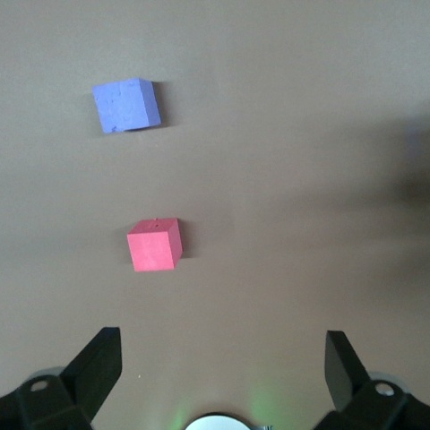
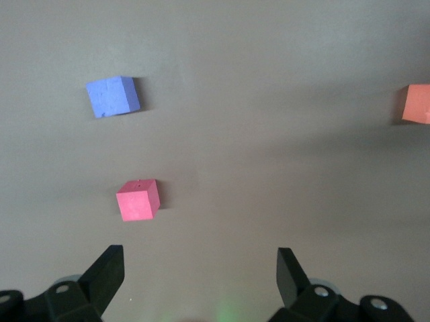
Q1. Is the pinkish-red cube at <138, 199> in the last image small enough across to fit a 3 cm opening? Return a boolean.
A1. False

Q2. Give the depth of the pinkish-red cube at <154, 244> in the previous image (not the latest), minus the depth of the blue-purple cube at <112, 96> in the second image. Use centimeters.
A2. 6.7 cm

